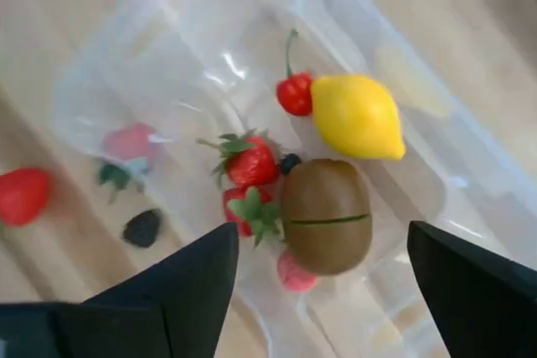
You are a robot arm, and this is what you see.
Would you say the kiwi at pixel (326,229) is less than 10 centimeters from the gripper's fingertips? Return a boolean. True
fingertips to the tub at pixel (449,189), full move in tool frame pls 8.8 centimeters right, 2.1 centimeters down, 9.4 centimeters forward.
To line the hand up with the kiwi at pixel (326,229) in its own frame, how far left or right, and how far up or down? 0.5 centimeters right, 2.5 centimeters down.
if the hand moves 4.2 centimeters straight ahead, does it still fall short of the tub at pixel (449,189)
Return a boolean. True
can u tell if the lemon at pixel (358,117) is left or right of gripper Right.
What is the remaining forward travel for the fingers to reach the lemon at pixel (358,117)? 7.4 centimeters.
